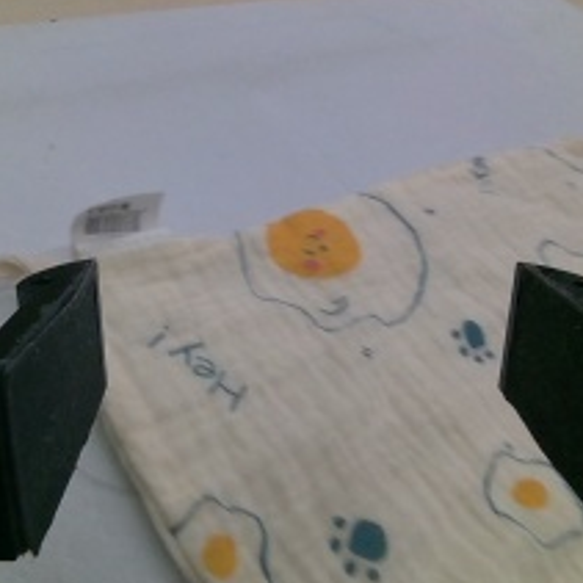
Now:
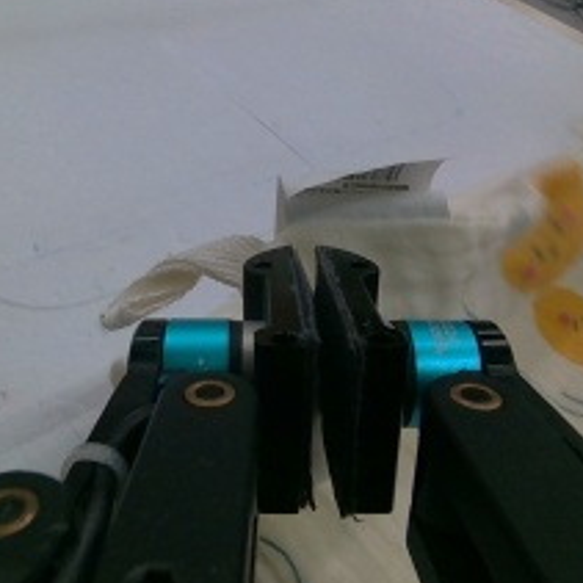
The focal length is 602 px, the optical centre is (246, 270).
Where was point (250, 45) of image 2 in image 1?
[358, 104]
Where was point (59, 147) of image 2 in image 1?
[154, 252]
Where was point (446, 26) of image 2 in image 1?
[571, 75]
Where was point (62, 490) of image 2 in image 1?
on the gripper
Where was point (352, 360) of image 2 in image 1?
on the gripper
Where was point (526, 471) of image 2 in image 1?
on the gripper
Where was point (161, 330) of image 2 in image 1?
on the gripper
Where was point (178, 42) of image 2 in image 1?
[280, 101]
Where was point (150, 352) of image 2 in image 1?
on the gripper
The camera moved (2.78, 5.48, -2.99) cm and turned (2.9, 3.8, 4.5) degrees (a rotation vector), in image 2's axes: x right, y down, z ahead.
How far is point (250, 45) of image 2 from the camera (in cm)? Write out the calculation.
Match in image 1: (358, 104)
Lens distortion: small
With the camera's turn undone = (358, 104) rotated by (-2.9, -3.8, -4.5) degrees = (304, 131)
Disparity in y = 131 - 45 = 86 px
Pixels from centre = 131 - 270 = -139 px
Depth = (focal length × move down - pixels from centre × move ahead) / disparity = (602 × 5.48 - (-139) × (-2.99)) / 86 = (3298.96 - 415.61) / 86 = 2883.35 / 86 = 33.5 cm
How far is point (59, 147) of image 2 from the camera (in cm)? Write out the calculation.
Match in image 1: (154, 252)
Lens distortion: small
With the camera's turn undone = (154, 252) rotated by (-2.9, -3.8, -4.5) degrees = (113, 291)
Disparity in y = 291 - 147 = 144 px
Pixels from centre = 291 - 270 = 21 px
Depth = (focal length × move down - pixels from centre × move ahead) / disparity = (602 × 5.48 - 21 × (-2.99)) / 144 = (3298.96 - (-62.79)) / 144 = 3361.75 / 144 = 23.3 cm
